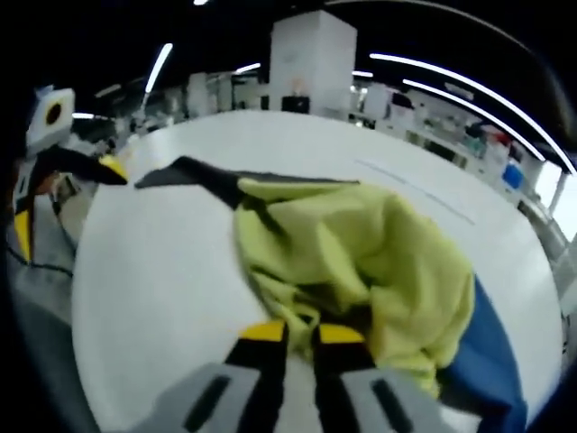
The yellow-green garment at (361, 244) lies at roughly 9.4 centimetres from the camera.
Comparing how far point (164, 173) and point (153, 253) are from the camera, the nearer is point (153, 253).
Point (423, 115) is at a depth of 371.0 centimetres.
